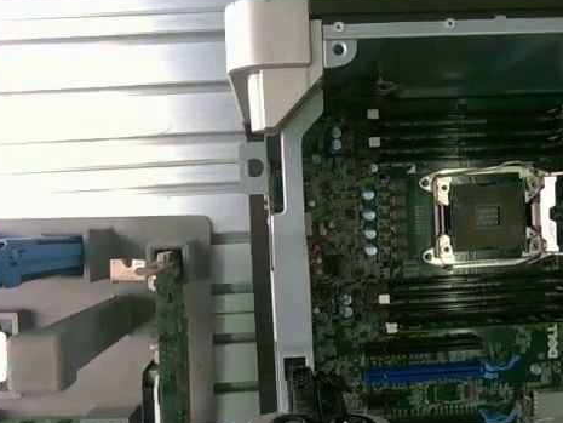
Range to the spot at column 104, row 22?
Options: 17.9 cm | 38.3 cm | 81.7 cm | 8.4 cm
38.3 cm
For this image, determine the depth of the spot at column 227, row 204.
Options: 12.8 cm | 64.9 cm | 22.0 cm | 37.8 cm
37.8 cm
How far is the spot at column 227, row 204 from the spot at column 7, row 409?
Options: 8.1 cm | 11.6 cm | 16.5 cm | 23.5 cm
23.5 cm
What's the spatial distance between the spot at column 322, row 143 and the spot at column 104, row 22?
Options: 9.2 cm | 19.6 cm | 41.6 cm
19.6 cm
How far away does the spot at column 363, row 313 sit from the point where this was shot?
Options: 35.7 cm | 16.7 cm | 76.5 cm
35.7 cm
